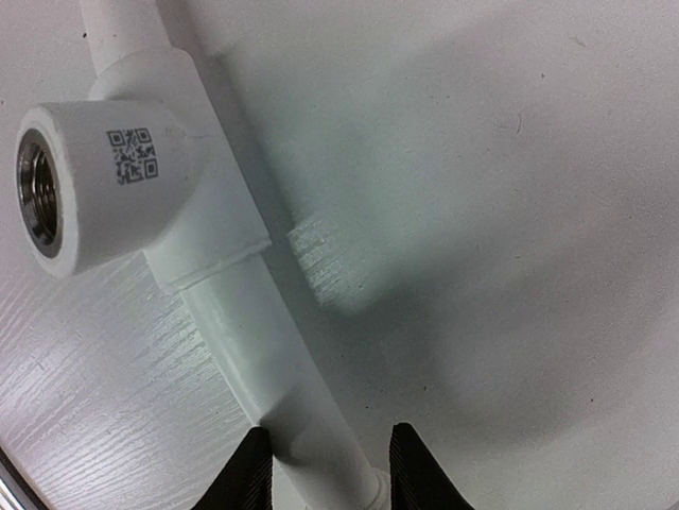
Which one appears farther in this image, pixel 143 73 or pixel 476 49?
pixel 476 49

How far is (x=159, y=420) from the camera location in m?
0.129

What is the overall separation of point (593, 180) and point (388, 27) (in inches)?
3.42

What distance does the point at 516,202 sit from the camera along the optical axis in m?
0.107

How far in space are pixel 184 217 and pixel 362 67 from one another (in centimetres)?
7.2

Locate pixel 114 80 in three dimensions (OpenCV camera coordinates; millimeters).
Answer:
(-58, -47, 78)

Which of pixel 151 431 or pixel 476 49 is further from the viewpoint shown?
pixel 151 431

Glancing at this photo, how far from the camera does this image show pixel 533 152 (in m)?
0.104

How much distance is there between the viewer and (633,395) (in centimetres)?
11.2

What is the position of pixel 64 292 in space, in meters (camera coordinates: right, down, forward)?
(-0.112, 0.015, 0.125)

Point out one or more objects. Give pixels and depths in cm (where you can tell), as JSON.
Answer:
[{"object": "white pipe", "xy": [249, 351], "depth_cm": 8.6}, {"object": "QR-marked socket", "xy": [41, 197]}]

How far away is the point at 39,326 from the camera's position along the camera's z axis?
12.9cm

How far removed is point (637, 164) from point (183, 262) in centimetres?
15.3

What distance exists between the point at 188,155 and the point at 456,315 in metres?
0.092

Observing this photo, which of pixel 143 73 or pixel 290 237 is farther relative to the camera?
pixel 290 237

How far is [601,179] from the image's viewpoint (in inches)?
4.04

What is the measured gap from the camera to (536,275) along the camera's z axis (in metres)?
0.109

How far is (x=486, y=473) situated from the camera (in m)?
0.121
